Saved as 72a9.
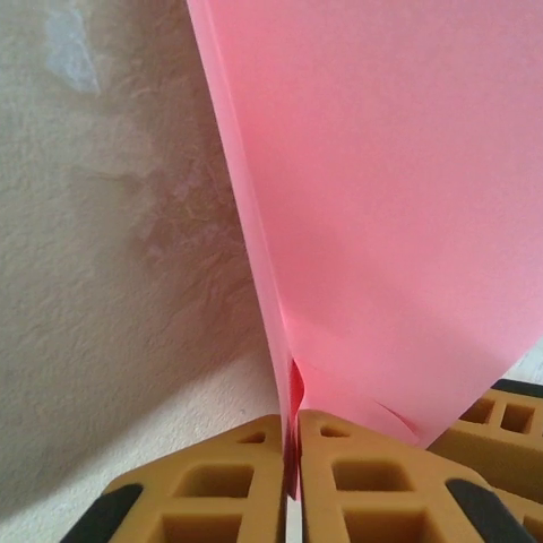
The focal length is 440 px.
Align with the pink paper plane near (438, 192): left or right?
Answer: right
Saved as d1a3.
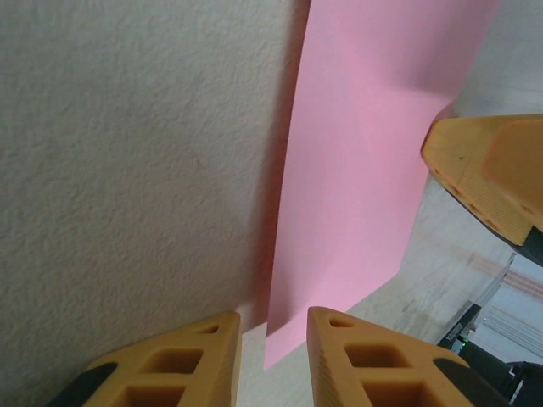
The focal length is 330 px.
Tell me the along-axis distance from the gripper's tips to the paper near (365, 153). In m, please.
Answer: 0.032 m
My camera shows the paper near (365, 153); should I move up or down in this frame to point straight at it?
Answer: up
